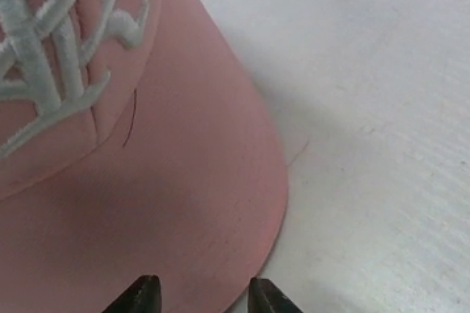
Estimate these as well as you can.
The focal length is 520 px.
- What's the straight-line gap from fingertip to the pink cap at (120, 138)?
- ~4.5 centimeters.
